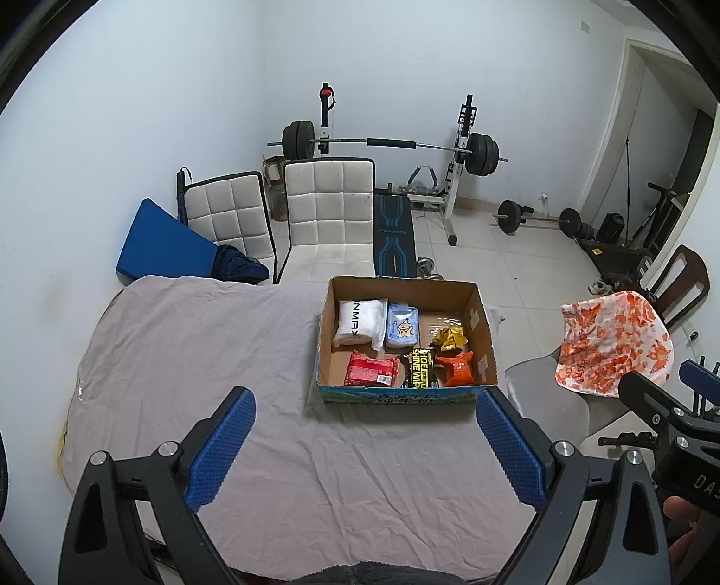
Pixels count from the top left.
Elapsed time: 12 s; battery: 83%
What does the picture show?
A robot's two gripper arms reach toward a cloth-covered table holding an open box of packaged items, with chairs and weightlifting gear behind it.
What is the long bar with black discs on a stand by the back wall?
It is a barbell resting on a rack.
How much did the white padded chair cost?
Can't tell from the photo.
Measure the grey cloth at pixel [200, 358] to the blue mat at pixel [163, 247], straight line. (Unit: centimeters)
My estimate is 55.8 centimetres.
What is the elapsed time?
12 s
